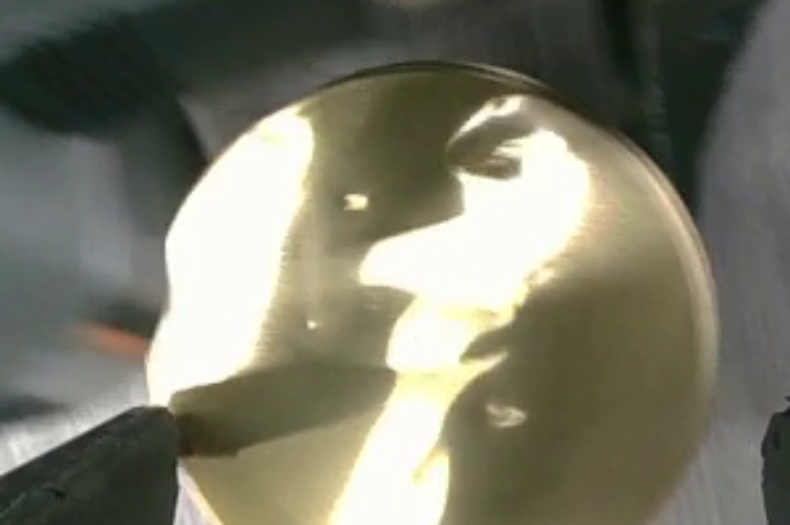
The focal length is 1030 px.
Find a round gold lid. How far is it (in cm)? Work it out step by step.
Position in the image: (431, 360)
Endpoints: (194, 190), (661, 502)
Size in pixels = √((661 - 194)² + (502 - 190)²) = 562 px
Physical size ≈ 8.1 cm
Depth = focal length · physical size / size in pixels = 1030 · 8.1 / 562 = 14.8 cm
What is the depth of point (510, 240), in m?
0.15
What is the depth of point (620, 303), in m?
0.15
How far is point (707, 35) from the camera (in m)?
0.13
